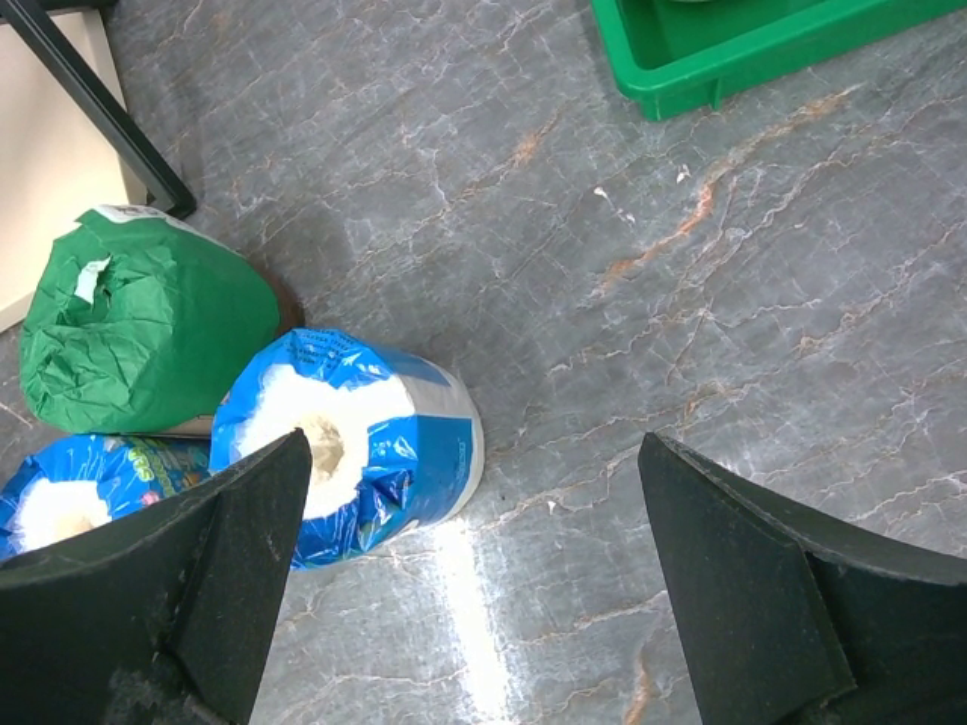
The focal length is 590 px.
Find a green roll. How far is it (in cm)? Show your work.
Position in the image: (148, 316)
Edge pixels: (111, 432), (188, 227)
Size in the image = √((188 - 111)² + (432 - 227)²) = 219 px
Actual size ≈ 11.5 cm
Distance = focal length × actual size / size in the image = 590 × 11.5 / 219 = 31.0 cm
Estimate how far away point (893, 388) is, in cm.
29.7
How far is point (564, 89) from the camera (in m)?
0.37
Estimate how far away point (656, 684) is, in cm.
31.2
